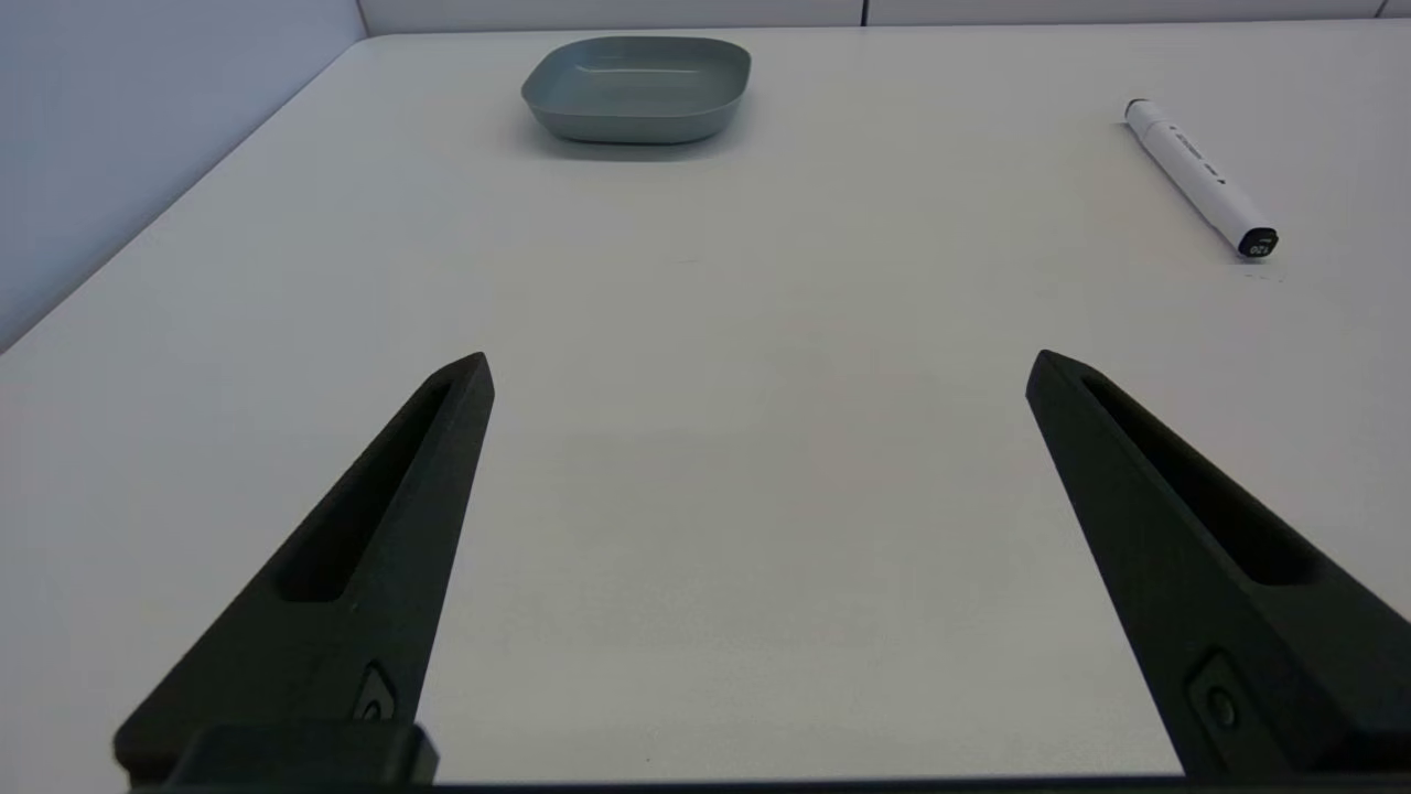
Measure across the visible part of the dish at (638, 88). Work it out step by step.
True size: about 13.6 cm
Edge pixels: (521, 90), (745, 90)
Apparent size = 745 - 521 = 224 px
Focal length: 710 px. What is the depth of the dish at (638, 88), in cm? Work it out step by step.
Distance from the camera = focal length * true size / apparent size = 710 * 13.6 / 224 = 43.1 cm
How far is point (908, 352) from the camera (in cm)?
27.8
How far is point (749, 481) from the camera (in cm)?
23.2
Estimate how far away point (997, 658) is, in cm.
18.5
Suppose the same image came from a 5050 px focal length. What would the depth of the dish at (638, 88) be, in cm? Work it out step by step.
Distance from the camera = focal length * true size / apparent size = 5050 * 13.6 / 224 = 306.6 cm
